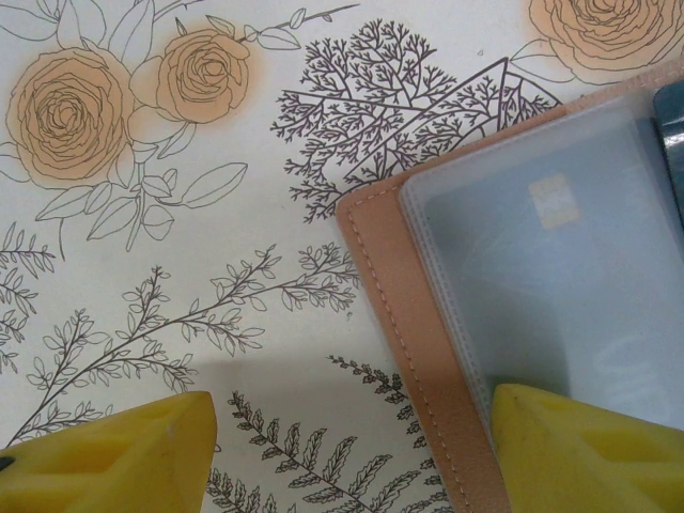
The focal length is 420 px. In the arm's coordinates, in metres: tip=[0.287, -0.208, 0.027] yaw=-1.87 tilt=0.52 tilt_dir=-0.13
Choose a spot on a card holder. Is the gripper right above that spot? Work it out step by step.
Card holder: at (390, 311)
Spot straight below the gripper: (358, 393)
Gap right in the picture ≈ 0.008 m
Gap up in the picture ≈ 0.021 m
Picture right, in the arm's axes = (cos(yaw), sin(yaw)) = (cos(-1.87), sin(-1.87)) = (-0.295, -0.956)
Picture up, in the arm's axes = (-sin(yaw), cos(yaw)) = (0.956, -0.295)
Move = gap right · picture right + gap up · picture up = 0.008 · (-0.295, -0.956) + 0.021 · (0.956, -0.295) = (0.018, -0.014) m
Goal = tip + move = (0.287, -0.208) + (0.018, -0.014) = (0.305, -0.222) m
Length of the move = √(0.018² + (-0.014)²) = 0.023 m
Lined up (within 0.02 m)? 0.023 ≥ 0.02, so no
